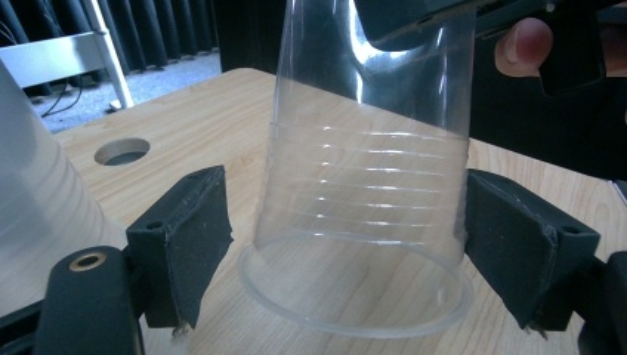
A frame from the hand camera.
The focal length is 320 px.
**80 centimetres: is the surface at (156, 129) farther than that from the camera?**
No.

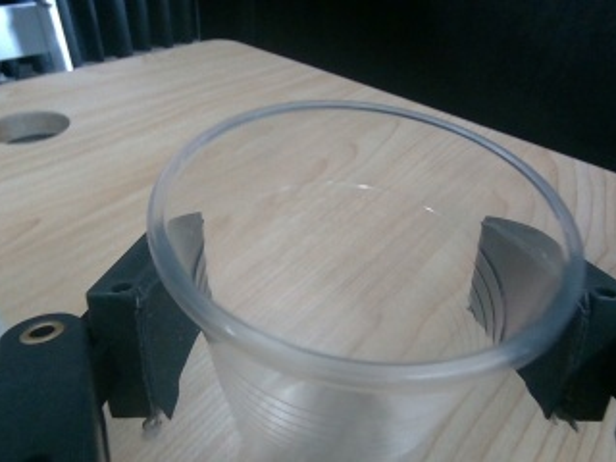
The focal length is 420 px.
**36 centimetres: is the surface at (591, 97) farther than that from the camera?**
Yes.

